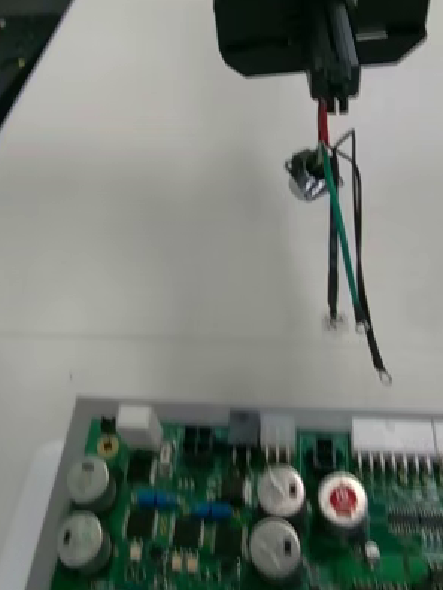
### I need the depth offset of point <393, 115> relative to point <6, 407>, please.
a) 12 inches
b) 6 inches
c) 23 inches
b)

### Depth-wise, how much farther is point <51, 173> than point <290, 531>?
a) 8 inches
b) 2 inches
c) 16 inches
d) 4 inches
c)

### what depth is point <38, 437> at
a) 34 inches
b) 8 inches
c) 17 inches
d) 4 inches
c)

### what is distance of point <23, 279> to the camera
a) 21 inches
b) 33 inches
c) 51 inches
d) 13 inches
a)

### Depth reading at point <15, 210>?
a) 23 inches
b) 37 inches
a)

